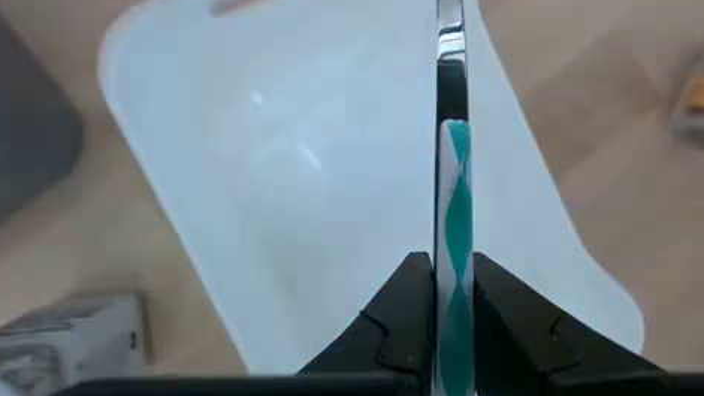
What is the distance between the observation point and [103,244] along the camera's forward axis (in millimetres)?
253

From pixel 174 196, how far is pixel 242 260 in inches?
1.82

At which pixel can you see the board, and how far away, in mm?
(319,135), 248 mm

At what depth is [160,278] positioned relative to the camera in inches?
10.02

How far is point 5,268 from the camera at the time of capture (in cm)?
25.4

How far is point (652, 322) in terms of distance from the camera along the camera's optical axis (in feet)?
0.846

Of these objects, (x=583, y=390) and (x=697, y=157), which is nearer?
(x=583, y=390)

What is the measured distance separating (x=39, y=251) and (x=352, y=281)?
15.5 centimetres

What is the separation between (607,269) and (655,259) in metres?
0.029

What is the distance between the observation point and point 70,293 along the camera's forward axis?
254mm

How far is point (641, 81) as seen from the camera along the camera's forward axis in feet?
0.814

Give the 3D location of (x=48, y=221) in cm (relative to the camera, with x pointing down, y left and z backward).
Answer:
(1.2, 14.9, -25.2)

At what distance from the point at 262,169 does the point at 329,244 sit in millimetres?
51

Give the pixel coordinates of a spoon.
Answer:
(447, 88)

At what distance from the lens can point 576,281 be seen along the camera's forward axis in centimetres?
25.6

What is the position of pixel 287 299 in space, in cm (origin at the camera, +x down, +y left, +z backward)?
(5.2, 3.2, -25.3)

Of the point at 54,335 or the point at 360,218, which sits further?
the point at 360,218

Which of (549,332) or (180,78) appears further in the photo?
(180,78)

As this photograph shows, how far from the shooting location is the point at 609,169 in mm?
252
